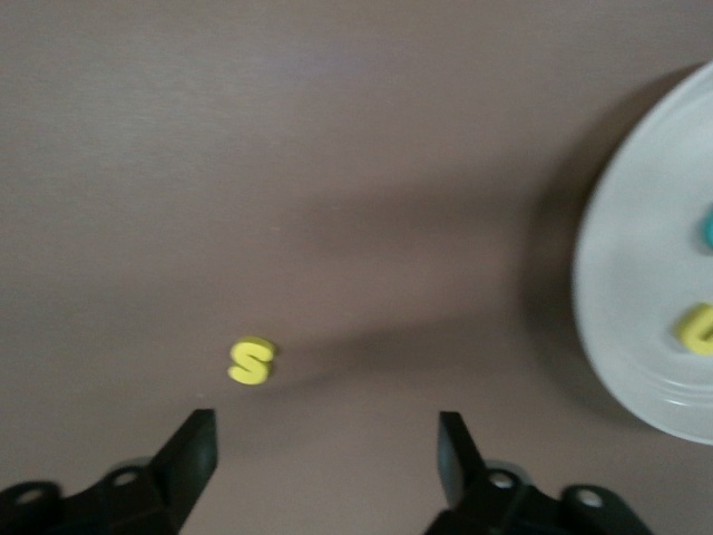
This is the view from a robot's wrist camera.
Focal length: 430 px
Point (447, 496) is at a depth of 0.134 metres.
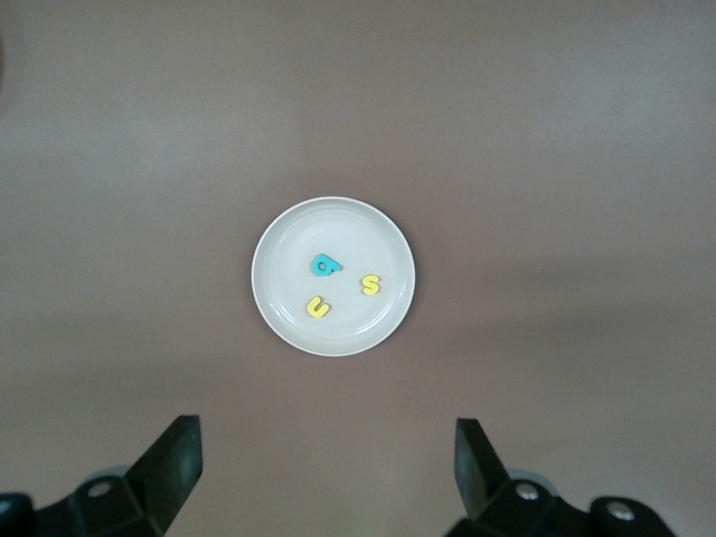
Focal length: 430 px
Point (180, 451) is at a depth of 0.132 metres.
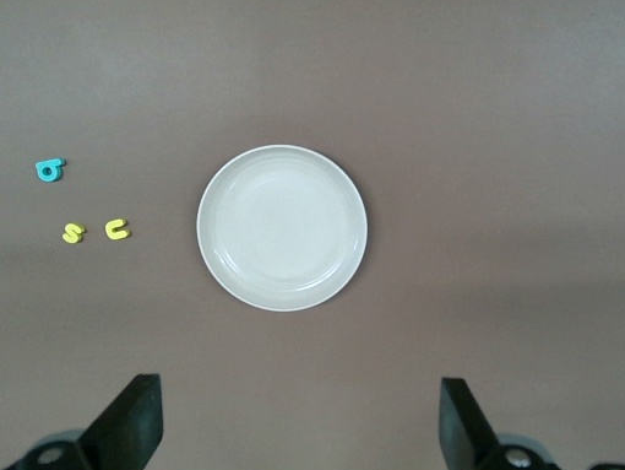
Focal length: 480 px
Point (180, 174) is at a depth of 0.576 metres.
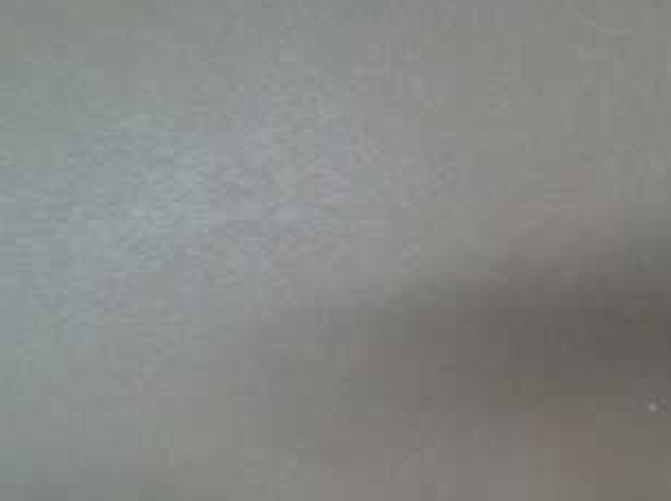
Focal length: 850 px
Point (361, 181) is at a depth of 0.166 metres.
